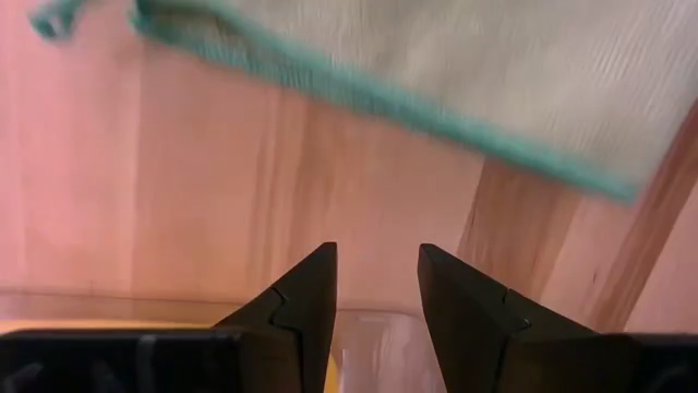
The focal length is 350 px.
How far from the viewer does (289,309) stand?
64 millimetres

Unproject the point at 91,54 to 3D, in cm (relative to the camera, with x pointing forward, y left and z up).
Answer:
(12.1, 9.0, 5.0)

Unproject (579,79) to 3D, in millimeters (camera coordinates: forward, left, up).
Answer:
(127, -83, 44)

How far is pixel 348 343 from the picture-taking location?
15.6 centimetres

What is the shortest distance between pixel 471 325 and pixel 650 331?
146 mm

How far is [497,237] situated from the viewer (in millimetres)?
143

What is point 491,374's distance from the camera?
2.47 inches

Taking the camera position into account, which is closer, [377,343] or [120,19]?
[120,19]

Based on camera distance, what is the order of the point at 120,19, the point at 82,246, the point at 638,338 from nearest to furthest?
1. the point at 638,338
2. the point at 120,19
3. the point at 82,246

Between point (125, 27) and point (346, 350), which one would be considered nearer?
point (125, 27)

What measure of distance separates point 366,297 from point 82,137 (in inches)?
4.94

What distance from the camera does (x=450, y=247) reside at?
0.14m

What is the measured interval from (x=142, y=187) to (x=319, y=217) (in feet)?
0.23

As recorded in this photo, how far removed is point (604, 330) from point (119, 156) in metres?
0.22

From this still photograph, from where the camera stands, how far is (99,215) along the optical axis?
0.14 meters

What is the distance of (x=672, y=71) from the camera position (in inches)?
5.01

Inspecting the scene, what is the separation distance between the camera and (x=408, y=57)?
0.12 metres

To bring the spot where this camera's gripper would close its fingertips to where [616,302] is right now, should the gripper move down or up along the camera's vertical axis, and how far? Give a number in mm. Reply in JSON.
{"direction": "down", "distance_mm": 26}

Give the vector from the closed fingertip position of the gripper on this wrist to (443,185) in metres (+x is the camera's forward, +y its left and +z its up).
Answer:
(0.027, -0.025, 0.025)

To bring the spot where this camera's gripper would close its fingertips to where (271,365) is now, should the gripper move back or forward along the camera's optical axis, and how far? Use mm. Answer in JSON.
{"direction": "back", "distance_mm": 70}

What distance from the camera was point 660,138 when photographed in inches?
5.27

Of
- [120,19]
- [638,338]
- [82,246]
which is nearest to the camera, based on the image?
[638,338]

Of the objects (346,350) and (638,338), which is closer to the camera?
(638,338)

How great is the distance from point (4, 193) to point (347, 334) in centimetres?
14.6

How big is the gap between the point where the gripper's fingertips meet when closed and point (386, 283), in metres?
0.04

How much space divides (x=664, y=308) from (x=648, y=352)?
0.17 meters

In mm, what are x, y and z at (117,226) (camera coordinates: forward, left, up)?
(138, 93, -11)
